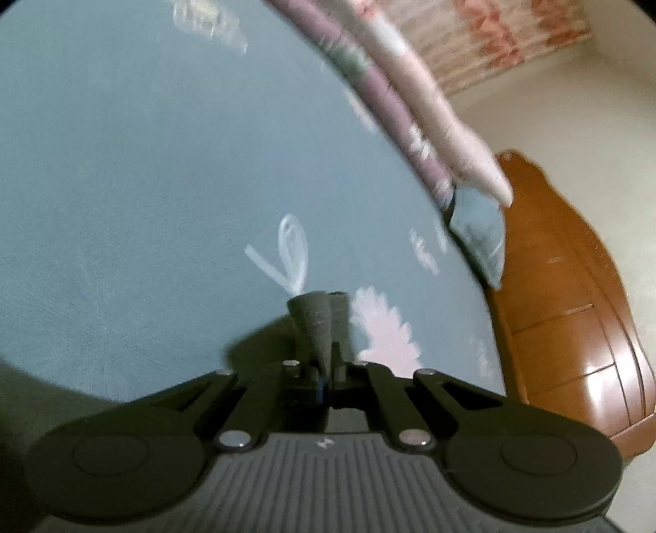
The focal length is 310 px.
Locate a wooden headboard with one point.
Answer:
(574, 328)

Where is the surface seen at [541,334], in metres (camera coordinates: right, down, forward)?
(0.794, 0.209, 0.905)

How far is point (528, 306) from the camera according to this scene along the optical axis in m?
0.994

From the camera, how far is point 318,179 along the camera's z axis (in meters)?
0.296

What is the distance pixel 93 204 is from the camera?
0.337ft

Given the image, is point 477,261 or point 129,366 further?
point 477,261

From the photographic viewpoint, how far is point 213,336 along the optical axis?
135 mm

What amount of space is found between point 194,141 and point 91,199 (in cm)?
8.7

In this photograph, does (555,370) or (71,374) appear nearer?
(71,374)

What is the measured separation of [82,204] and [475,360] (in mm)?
707

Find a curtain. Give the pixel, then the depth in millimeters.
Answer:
(492,41), 1545 millimeters

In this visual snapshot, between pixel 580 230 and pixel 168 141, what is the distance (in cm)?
154.1

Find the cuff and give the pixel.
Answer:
(317, 323)

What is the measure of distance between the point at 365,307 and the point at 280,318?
0.114 m

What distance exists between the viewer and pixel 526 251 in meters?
1.116

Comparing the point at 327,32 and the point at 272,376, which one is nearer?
the point at 272,376

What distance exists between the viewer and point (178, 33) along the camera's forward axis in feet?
0.625

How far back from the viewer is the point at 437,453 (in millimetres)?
54

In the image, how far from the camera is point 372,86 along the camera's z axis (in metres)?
0.715

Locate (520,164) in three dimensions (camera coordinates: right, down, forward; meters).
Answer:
(1.133, -0.655, 1.423)
